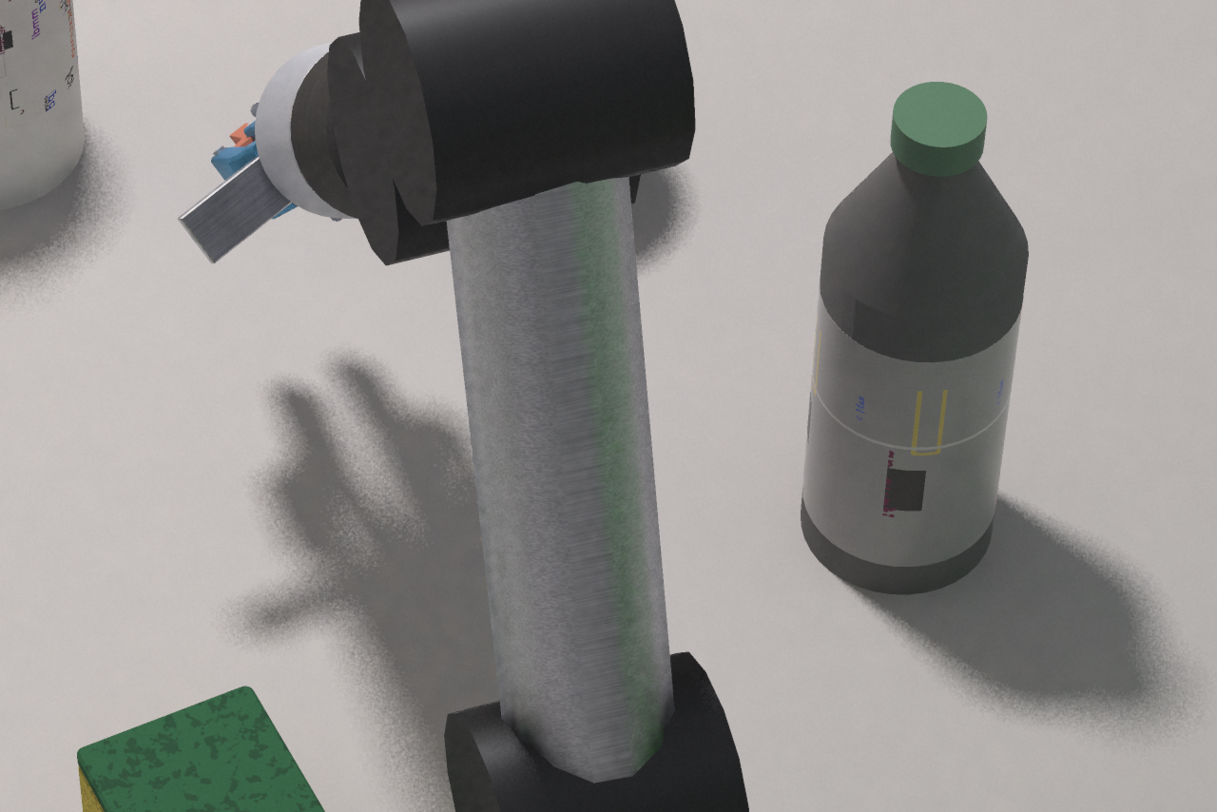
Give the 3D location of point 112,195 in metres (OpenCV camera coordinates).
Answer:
(-0.185, -0.078, 1.666)

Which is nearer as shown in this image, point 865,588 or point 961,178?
point 961,178

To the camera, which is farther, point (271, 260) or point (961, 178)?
point (271, 260)

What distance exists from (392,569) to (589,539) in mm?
303

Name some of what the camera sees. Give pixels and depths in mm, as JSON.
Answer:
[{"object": "bottle", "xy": [914, 356], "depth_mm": 1455}]

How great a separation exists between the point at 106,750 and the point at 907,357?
0.947 feet

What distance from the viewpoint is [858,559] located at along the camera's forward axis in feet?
5.041

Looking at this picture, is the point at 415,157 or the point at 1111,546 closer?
the point at 415,157

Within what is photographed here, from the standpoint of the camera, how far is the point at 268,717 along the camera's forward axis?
1452 mm

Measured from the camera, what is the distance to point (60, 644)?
1.521 metres

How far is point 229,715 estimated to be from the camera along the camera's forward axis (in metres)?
1.452

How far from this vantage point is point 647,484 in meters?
1.261

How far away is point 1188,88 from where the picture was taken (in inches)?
67.64

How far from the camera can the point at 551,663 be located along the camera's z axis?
1275mm

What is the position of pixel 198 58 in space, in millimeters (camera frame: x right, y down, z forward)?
(-157, -133, 1717)

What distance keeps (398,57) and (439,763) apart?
1.234 feet

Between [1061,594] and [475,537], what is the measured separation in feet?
0.669

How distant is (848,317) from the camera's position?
145.8 centimetres
